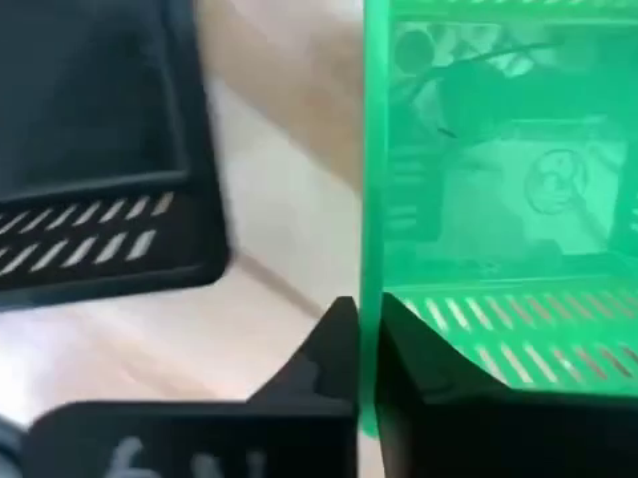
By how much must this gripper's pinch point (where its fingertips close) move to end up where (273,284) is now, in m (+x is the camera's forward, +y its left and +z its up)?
(0.043, 0.025, 0.003)

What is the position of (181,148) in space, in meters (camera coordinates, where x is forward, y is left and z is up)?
(0.132, 0.043, 0.028)

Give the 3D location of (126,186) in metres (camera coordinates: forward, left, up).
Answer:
(0.133, 0.060, 0.016)

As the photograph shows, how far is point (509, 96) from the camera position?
0.437 feet

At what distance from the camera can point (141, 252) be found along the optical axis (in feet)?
0.321

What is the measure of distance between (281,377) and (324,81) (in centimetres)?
9.9

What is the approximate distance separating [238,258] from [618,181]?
131mm

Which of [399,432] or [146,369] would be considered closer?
[399,432]

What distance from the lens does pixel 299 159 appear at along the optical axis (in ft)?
0.460

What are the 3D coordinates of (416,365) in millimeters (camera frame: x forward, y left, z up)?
(68, -15, -20)

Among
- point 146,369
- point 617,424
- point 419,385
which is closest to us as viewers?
point 617,424

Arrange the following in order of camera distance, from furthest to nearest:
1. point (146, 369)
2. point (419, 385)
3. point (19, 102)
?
point (146, 369)
point (19, 102)
point (419, 385)

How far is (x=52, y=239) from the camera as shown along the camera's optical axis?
109 millimetres

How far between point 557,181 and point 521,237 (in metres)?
0.021

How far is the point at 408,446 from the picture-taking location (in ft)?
0.214

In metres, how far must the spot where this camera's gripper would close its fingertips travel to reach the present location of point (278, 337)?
0.058

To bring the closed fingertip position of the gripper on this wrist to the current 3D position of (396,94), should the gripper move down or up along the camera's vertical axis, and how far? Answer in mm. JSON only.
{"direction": "up", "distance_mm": 62}

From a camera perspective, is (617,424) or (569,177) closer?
(617,424)

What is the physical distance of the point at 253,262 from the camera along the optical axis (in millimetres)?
149

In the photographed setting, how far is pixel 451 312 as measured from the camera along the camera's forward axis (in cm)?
13.8

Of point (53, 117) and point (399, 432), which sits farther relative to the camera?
point (53, 117)

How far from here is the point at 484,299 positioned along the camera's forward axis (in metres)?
0.144

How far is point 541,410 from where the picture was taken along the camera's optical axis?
0.035 meters

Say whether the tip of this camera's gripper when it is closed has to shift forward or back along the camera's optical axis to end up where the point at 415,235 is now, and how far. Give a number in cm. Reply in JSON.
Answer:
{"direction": "forward", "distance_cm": 3.4}

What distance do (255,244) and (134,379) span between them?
2.74 inches

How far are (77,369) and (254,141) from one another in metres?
0.106

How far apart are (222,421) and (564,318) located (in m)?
0.135
